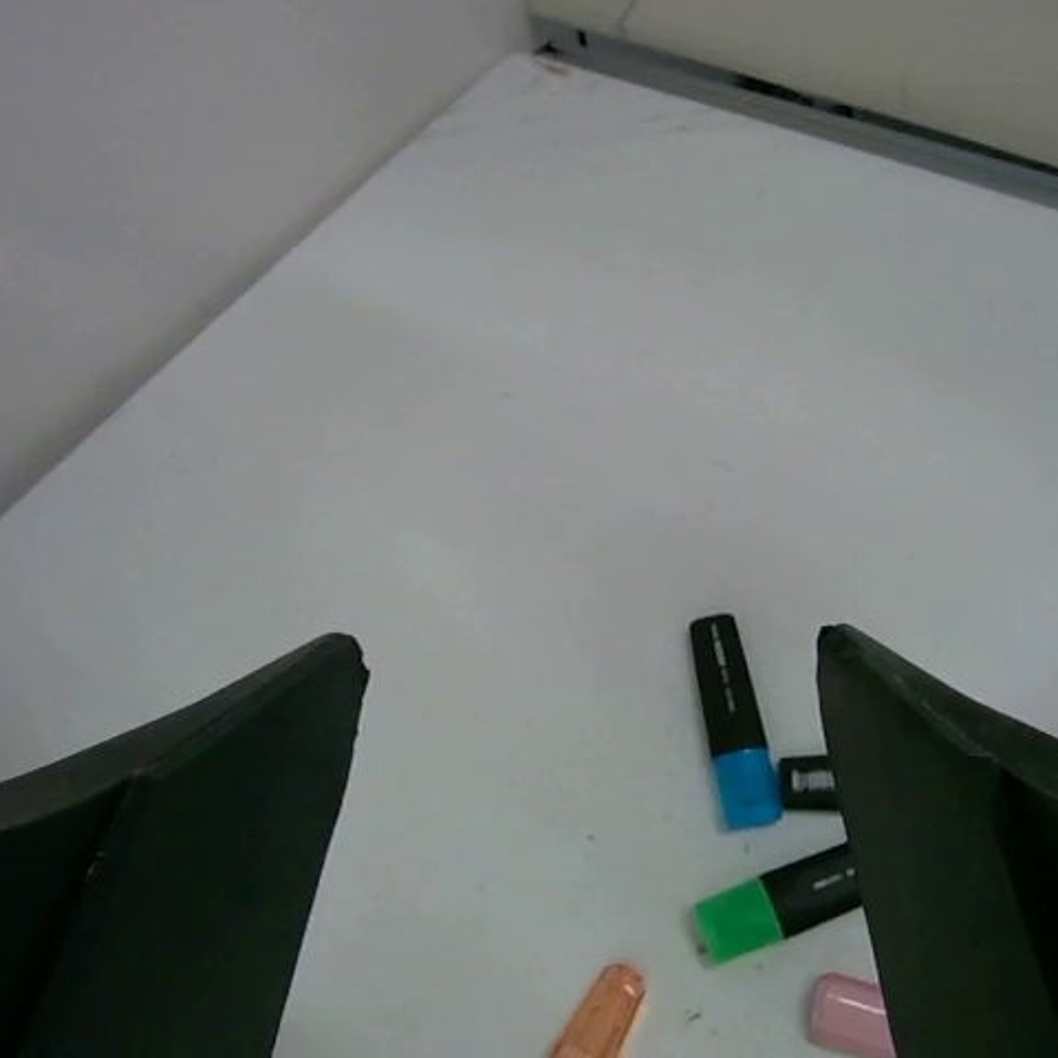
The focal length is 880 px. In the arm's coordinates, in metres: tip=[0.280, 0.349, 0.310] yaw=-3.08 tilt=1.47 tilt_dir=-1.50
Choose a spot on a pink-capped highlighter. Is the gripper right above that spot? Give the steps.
Pink-capped highlighter: at (847, 1003)
Going straight down, the gripper lands at: (723, 926)
Offset right in the picture: about 0.046 m
Offset up in the picture: about -0.030 m
Picture right, in the arm's axes = (cos(yaw), sin(yaw)) = (cos(-3.08), sin(-3.08)) = (-0.998, -0.062)
Picture up, in the arm's axes = (-sin(yaw), cos(yaw)) = (0.062, -0.998)
Move = offset right * picture right + offset up * picture up = 0.046 * (-0.998, -0.062) + (-0.030) * (0.062, -0.998) = (-0.048, 0.027) m
New position = tip + move = (0.280, 0.349) + (-0.048, 0.027) = (0.232, 0.376) m
Distance to move = sqrt((-0.048)^2 + 0.027^2) = 0.055 m
Lined up (within 0.02 m)? 0.055 >= 0.02, so no
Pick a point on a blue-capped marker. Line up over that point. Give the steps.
Blue-capped marker: at (743, 772)
Going straight down, the gripper lands at: (723, 926)
Offset right in the picture: about 0.014 m
Offset up in the picture: about 0.063 m
Picture right, in the arm's axes = (cos(yaw), sin(yaw)) = (cos(-3.08), sin(-3.08)) = (-0.998, -0.062)
Picture up, in the arm's axes = (-sin(yaw), cos(yaw)) = (0.062, -0.998)
Move = offset right * picture right + offset up * picture up = 0.014 * (-0.998, -0.062) + 0.063 * (0.062, -0.998) = (-0.010, -0.064) m
New position = tip + move = (0.280, 0.349) + (-0.010, -0.064) = (0.270, 0.285) m
Distance to move = sqrt((-0.010)^2 + (-0.064)^2) = 0.065 m
Lined up before the move (within 0.02 m)? 0.065 >= 0.02, so no
